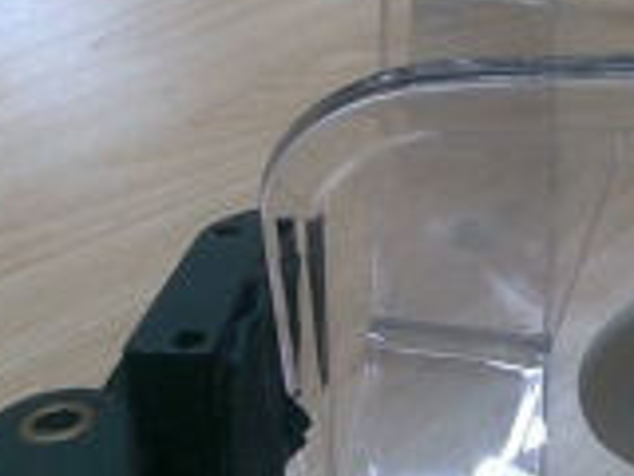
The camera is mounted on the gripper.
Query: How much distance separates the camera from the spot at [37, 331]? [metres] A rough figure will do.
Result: Looks like 0.23 m.
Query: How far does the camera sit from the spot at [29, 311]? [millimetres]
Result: 236 mm.
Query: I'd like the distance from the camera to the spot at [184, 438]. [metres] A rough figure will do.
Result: About 0.08 m from the camera.
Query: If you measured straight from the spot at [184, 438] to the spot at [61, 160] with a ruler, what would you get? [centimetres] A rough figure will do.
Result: Close to 21 cm.
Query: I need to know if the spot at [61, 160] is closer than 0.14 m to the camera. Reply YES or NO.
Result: NO
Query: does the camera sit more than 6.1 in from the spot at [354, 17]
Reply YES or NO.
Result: YES
